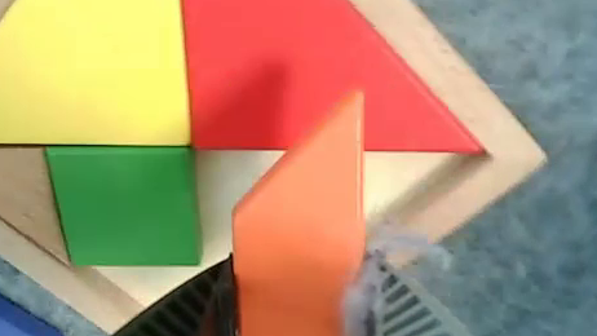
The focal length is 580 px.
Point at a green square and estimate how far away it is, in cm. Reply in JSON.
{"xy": [123, 207], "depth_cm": 15.0}
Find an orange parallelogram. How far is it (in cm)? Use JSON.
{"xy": [300, 257], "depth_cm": 11.5}
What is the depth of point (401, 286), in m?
0.11
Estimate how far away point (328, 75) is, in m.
0.13
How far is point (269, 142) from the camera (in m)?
0.14
